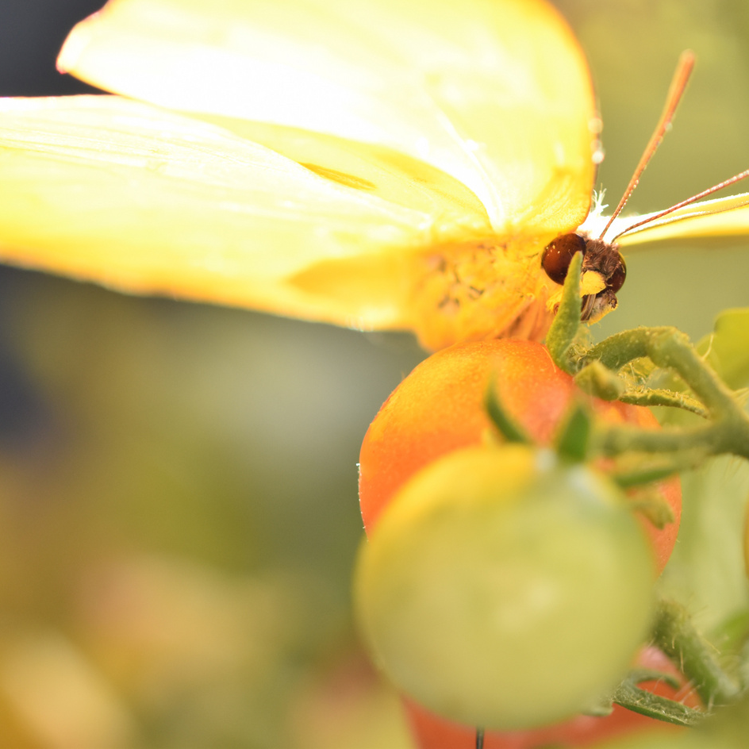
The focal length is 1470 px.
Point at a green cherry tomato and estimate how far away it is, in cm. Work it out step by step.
Position in the image: (505, 588)
Edges: (354, 599), (653, 574)
Apparent size = √((653 - 354)² + (599 - 574)²) = 300 px
True size ≈ 2.1 cm
Depth = focal length · true size / apparent size = 1470 · 2.1 / 300 = 10.3 cm
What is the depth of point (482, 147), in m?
0.144
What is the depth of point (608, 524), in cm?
10.4
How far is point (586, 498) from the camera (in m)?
0.104
